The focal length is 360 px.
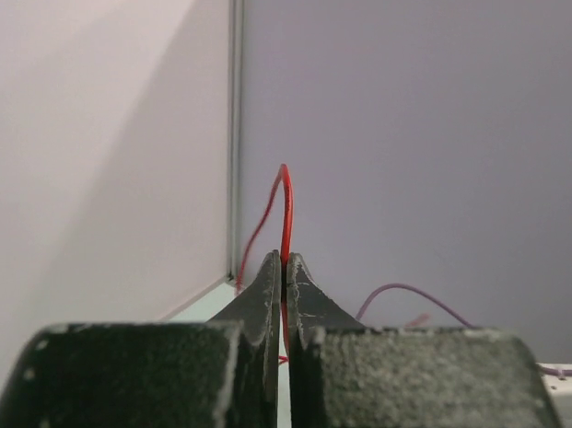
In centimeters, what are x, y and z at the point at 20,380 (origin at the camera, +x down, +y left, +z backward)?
(1.5, 2.4, -3.2)

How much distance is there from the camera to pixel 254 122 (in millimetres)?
953

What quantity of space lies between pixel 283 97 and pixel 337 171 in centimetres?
22.6

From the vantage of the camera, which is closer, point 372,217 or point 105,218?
point 105,218

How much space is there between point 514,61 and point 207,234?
32.17 inches

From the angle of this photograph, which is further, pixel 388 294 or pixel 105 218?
pixel 388 294

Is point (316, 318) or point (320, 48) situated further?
point (320, 48)

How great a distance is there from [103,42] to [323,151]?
19.63 inches

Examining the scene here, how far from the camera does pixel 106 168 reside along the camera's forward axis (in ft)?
2.334

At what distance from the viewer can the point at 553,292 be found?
70.0 cm

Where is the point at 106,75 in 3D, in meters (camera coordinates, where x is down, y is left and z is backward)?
(-0.253, 0.326, -0.654)

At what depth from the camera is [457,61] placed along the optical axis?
0.659m

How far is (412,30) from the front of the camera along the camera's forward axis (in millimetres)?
682

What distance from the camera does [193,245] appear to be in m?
1.002

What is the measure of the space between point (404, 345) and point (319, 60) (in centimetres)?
84.9

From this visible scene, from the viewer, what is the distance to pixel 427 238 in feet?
2.635

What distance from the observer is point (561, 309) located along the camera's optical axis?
70.3 cm

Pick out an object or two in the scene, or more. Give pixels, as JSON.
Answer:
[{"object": "red cable", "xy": [286, 216]}]
